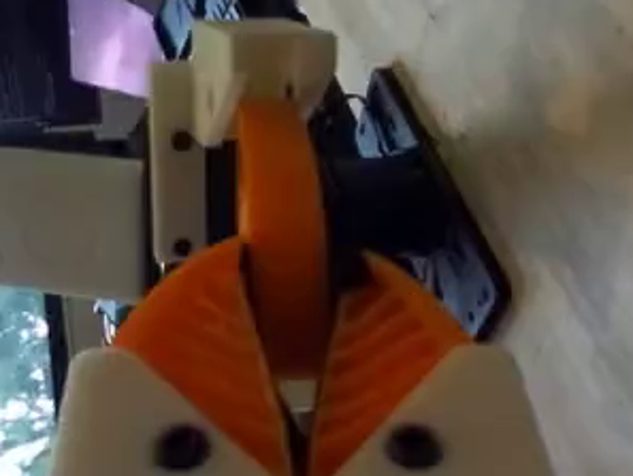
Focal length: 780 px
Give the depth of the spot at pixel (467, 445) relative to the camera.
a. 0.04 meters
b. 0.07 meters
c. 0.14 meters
c
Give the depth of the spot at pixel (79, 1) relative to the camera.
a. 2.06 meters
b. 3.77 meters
a
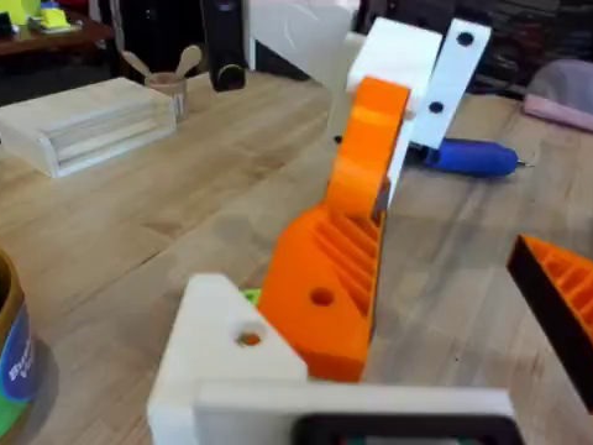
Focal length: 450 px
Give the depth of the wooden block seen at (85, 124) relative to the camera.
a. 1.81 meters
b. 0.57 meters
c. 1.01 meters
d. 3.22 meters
b
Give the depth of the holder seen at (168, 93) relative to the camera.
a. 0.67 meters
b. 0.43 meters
a
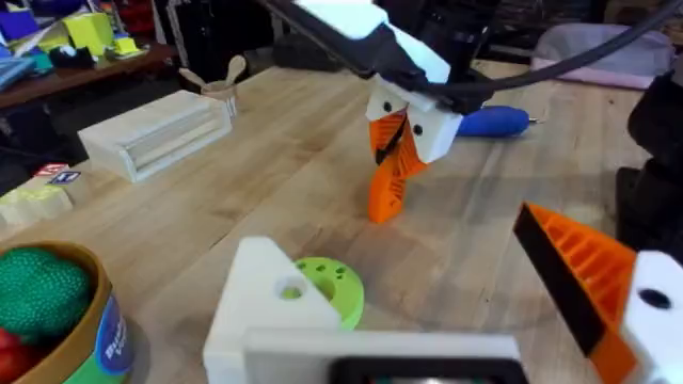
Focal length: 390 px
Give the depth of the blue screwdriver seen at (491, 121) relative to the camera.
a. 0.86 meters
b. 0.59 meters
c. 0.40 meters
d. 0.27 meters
b
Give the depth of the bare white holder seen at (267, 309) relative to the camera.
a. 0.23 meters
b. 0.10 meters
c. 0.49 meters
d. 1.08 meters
b
